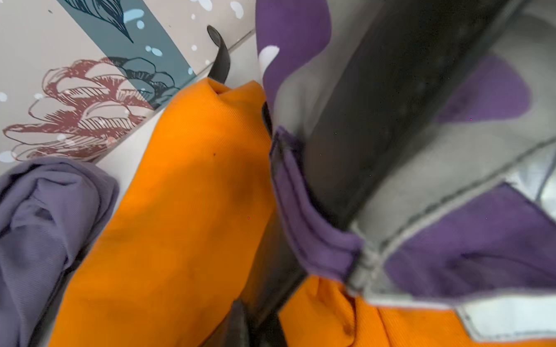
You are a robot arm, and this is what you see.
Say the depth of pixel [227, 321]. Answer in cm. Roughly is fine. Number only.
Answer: 9
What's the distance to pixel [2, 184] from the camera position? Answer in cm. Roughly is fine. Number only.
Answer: 24
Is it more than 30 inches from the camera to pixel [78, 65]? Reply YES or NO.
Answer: NO
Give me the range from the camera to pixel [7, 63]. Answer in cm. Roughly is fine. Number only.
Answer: 30
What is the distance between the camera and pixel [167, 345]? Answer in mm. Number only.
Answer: 165
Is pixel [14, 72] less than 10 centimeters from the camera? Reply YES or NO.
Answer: NO
